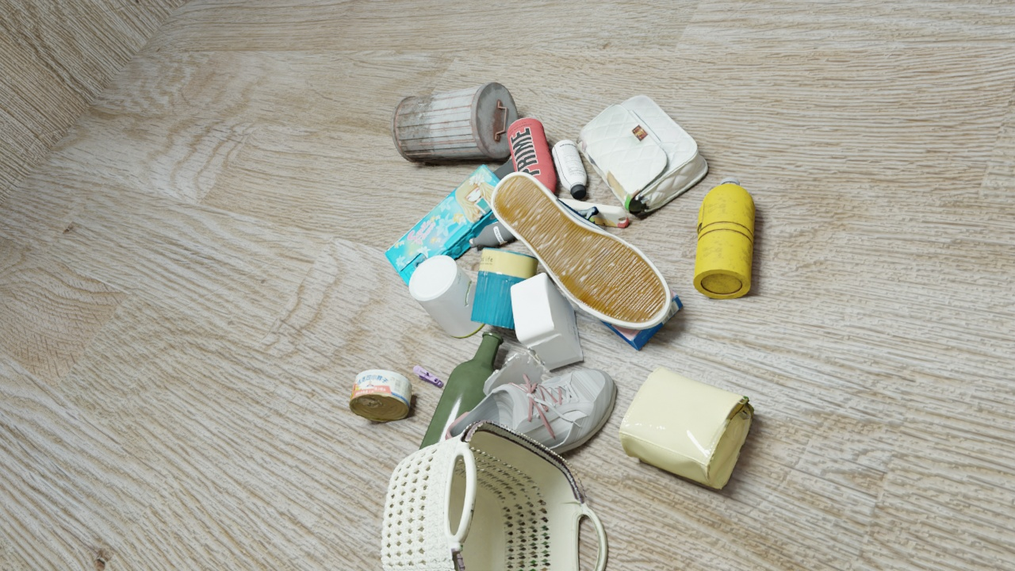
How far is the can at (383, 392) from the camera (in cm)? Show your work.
Opposite edges: (350, 396), (411, 396)
Actual size across the view ≈ 8.7 cm
Size in pixels = 411 − 350 = 61 px
Focal length ≈ 730 px
Depth = focal length × actual size / size in pixels = 730 × 8.7 / 61 = 104.1 cm
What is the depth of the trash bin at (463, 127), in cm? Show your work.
Opposite edges: (392, 122), (518, 117)
Actual size across the view ≈ 22.4 cm
Size in pixels = √((518 − 392)² + (122 − 117)²) = 126 px
Depth = focal length × actual size / size in pixels = 730 × 22.4 / 126 = 129.8 cm
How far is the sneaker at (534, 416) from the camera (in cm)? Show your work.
Opposite edges: (451, 428), (613, 408)
Actual size across the view ≈ 20.0 cm
Size in pixels = √((613 − 451)² + (428 − 408)²) = 163 px
Depth = focal length × actual size / size in pixels = 730 × 20.0 / 163 = 89.6 cm
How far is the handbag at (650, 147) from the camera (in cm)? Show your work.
Opposite edges: (606, 108), (677, 196)
Actual size across the view ≈ 17.1 cm
Size in pixels = √((677 − 606)² + (196 − 108)²) = 113 px
Depth = focal length × actual size / size in pixels = 730 × 17.1 / 113 = 110.5 cm
